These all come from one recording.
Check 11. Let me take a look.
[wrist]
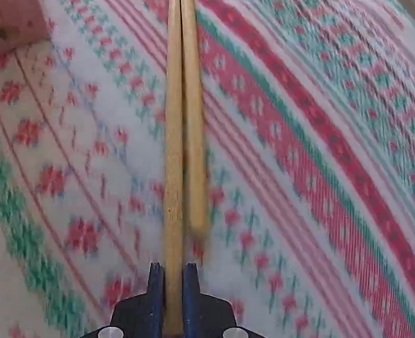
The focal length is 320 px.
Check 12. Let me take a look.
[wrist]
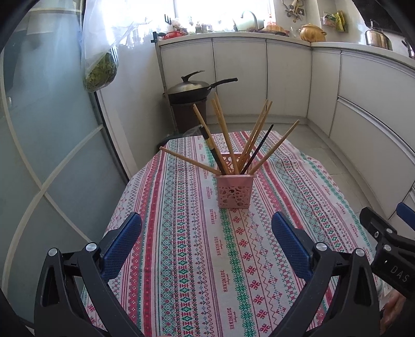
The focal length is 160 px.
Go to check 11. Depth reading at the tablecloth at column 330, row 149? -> about 14 centimeters
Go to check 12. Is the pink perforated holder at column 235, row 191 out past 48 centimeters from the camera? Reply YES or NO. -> NO
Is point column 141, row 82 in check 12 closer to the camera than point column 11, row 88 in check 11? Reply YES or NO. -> NO
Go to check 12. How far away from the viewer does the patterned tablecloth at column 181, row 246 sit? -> about 28 centimeters
